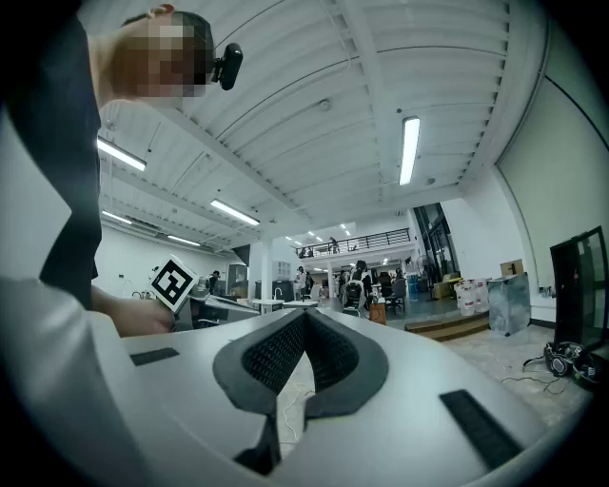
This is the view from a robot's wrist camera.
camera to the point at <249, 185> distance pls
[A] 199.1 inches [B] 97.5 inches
B
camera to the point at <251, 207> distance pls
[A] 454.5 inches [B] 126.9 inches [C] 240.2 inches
B
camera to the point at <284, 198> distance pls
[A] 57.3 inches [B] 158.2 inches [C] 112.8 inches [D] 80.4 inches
C
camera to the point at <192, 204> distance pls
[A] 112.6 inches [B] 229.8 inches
A
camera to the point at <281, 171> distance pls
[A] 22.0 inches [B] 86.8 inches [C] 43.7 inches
B
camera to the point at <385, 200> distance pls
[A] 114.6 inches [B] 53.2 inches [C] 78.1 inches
A
